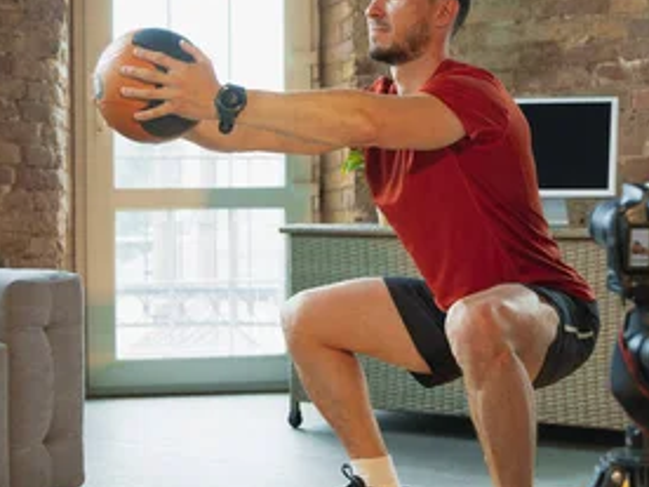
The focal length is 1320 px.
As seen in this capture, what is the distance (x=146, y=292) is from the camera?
202 inches

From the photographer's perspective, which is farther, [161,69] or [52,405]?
[52,405]

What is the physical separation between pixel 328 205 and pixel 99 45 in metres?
1.06

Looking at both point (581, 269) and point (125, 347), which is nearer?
point (581, 269)

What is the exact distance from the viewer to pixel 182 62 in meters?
1.82

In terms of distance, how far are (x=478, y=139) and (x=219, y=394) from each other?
2.82m

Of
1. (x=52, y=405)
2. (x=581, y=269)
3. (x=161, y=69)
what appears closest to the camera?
(x=161, y=69)

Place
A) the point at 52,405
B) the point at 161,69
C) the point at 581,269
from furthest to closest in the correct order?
1. the point at 581,269
2. the point at 52,405
3. the point at 161,69

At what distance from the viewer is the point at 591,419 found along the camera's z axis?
3.94m

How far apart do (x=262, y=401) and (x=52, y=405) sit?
5.73 ft

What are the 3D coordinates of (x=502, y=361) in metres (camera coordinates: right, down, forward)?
(0.33, 0.22, 2.46)

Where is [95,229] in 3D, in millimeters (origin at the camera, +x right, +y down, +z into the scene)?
(-864, -54, 5065)

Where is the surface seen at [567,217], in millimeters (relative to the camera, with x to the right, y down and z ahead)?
(798, -84, 4282)

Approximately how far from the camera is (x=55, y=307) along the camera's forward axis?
3.28 meters

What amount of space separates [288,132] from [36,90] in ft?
10.0

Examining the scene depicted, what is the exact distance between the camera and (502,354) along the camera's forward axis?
8.06ft

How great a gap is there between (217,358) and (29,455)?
1950 millimetres

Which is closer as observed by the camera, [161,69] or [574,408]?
[161,69]

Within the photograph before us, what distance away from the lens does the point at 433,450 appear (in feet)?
13.1

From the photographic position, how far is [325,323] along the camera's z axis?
284 centimetres

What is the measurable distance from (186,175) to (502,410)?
9.41 feet

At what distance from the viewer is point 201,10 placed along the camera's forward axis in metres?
5.13

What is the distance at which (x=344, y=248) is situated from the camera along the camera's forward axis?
438 cm
